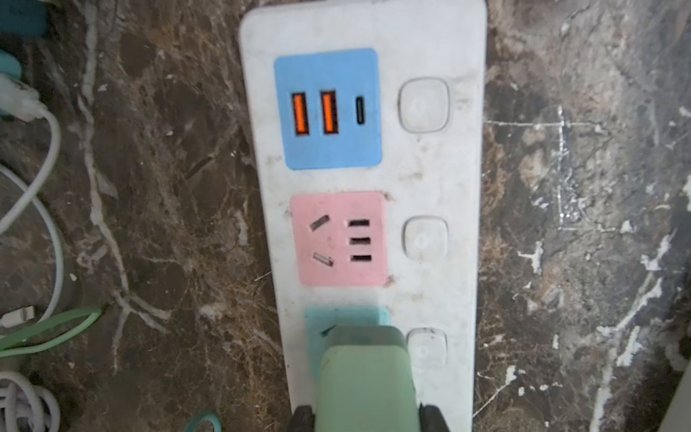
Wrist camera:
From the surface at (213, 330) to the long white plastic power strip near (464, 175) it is 15 centimetres.
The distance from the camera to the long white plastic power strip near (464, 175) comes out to 11 centimetres.
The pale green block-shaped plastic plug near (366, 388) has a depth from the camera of 9 centimetres.
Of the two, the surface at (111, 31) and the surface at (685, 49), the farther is the surface at (111, 31).
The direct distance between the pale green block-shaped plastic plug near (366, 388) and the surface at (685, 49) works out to 15 centimetres.
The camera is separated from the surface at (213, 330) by 18 centimetres.
